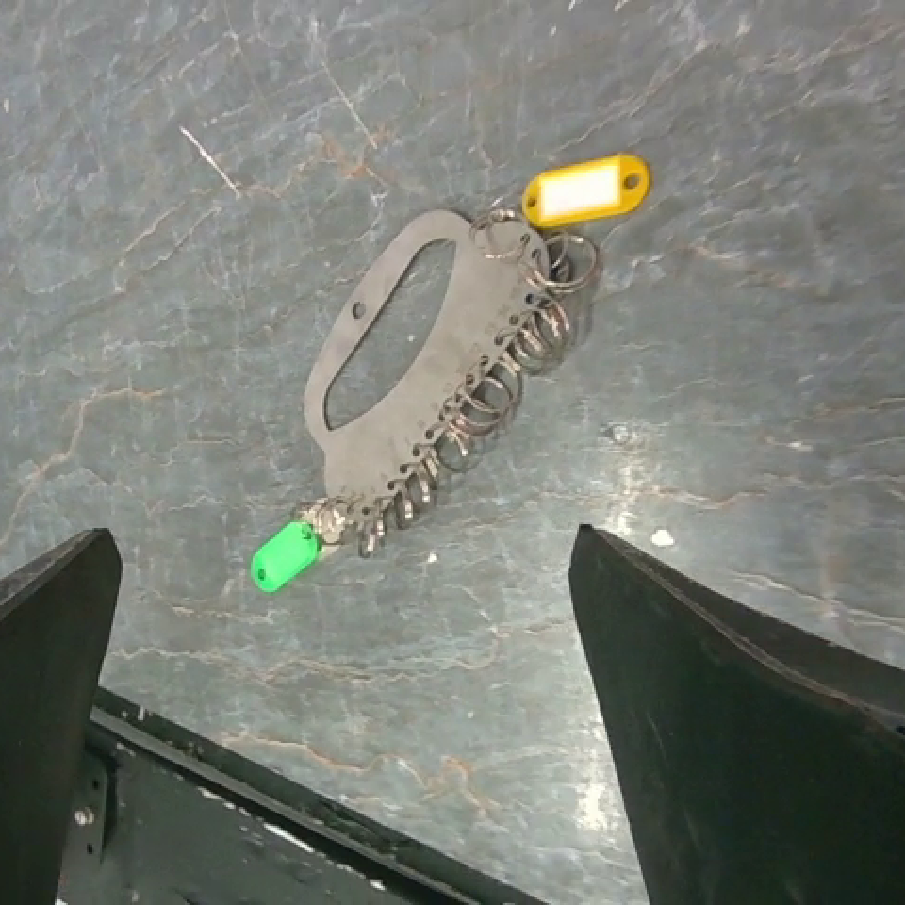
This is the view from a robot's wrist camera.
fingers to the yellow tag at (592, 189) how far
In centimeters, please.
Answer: 22 centimeters
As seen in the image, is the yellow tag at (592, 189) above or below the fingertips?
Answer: above
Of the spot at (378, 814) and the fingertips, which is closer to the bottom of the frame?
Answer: the spot at (378, 814)
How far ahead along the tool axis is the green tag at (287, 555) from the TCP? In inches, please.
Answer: 5 inches
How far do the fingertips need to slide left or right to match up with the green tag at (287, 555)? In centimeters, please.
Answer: 3 centimeters left
